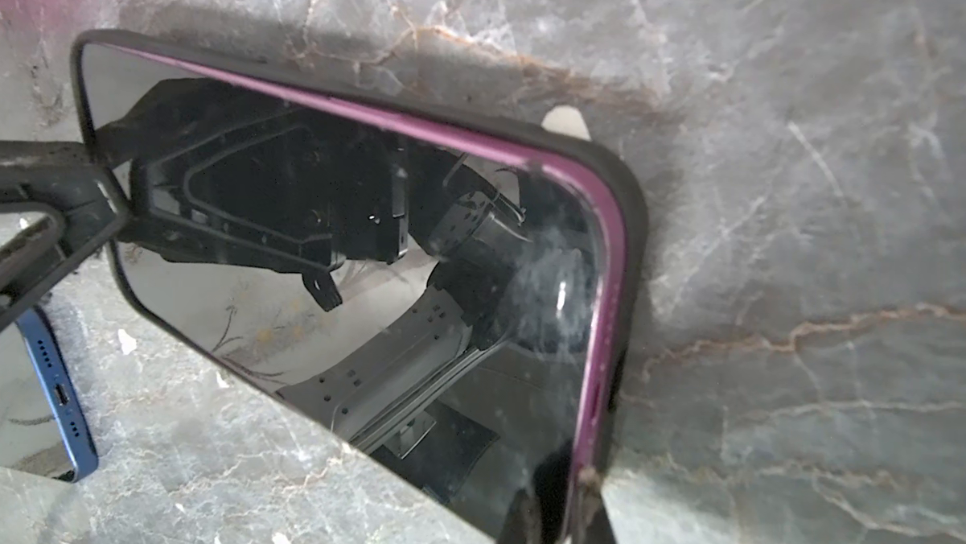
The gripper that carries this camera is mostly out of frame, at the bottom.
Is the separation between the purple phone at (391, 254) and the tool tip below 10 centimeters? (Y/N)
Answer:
Y
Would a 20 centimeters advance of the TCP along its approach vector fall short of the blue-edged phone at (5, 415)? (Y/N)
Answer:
N
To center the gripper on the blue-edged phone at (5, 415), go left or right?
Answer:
Left, as far as I can tell.
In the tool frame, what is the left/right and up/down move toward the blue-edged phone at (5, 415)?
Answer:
Move 23.0 centimeters left and 8.9 centimeters down.
